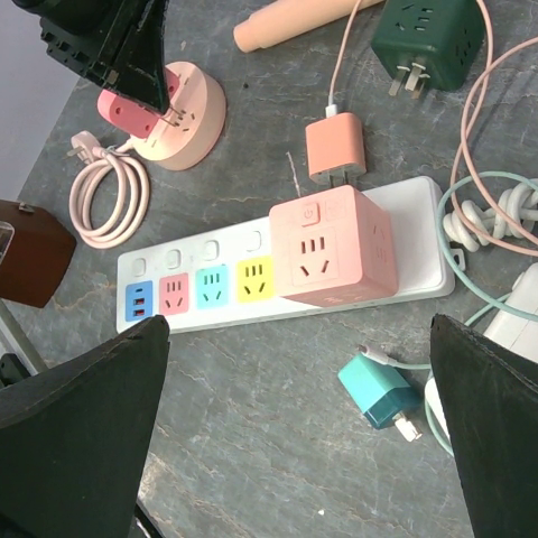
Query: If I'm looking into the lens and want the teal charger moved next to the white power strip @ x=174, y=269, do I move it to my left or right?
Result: Right
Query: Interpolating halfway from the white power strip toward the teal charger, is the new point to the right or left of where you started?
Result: Right
